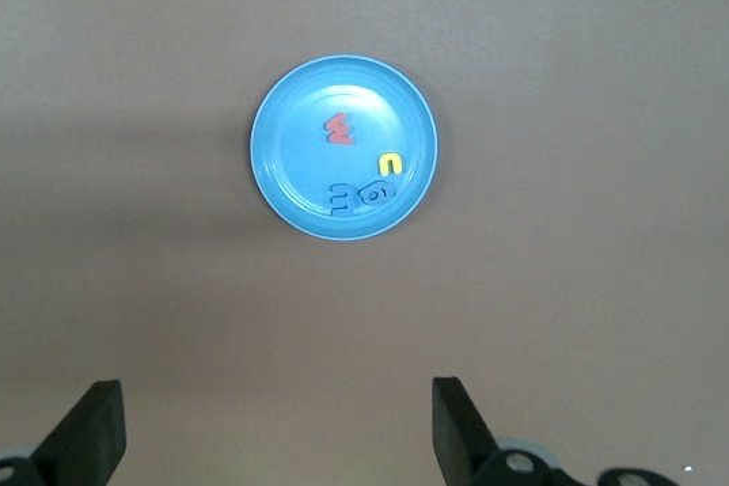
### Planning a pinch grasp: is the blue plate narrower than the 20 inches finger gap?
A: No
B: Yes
B

